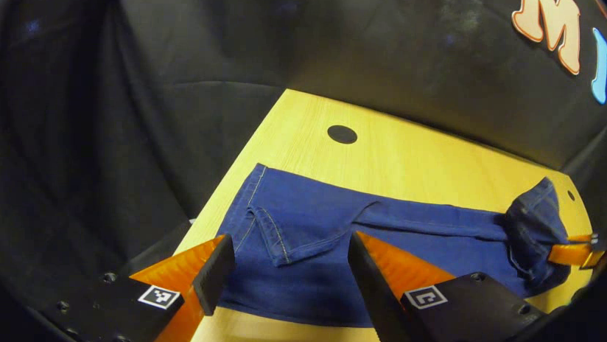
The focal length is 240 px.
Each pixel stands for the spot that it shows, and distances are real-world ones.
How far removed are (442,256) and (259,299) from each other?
194mm

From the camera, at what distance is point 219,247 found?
4.86 inches

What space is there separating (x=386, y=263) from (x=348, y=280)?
10.5cm

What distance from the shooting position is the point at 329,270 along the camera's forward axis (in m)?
0.196

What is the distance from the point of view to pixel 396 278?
0.301 feet

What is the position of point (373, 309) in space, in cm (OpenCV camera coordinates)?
(3.6, 8.1, 9.7)

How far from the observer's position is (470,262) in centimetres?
20.6

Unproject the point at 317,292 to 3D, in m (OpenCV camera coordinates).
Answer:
(0.013, 0.120, 0.178)

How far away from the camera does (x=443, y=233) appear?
0.772 ft

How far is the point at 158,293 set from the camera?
67 millimetres

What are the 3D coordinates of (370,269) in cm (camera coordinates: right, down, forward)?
(3.4, 5.8, 10.7)

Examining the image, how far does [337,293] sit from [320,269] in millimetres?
31

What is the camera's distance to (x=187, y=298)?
0.244 ft

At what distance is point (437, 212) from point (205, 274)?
0.266 meters

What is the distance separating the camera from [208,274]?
97mm

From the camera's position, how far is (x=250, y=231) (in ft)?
0.698
